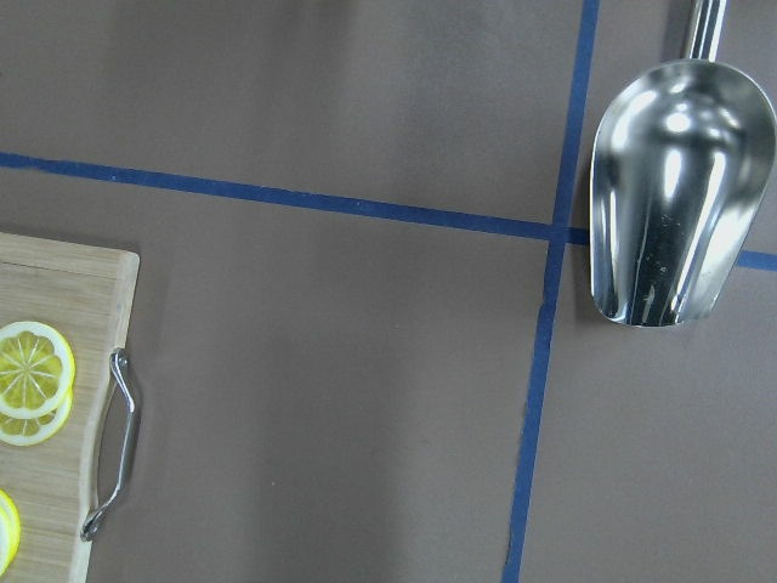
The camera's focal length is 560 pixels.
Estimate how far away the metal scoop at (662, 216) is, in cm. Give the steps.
Physical size ≈ 17.4 cm
Edges: (628, 323), (717, 46)
Size in the image = √((717 - 628)² + (323 - 46)²) = 291 px
Depth = focal length · physical size / size in the image = 560 · 17.4 / 291 = 33.5 cm
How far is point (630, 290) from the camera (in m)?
0.324
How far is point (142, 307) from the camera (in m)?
0.360
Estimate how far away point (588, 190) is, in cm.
34.6
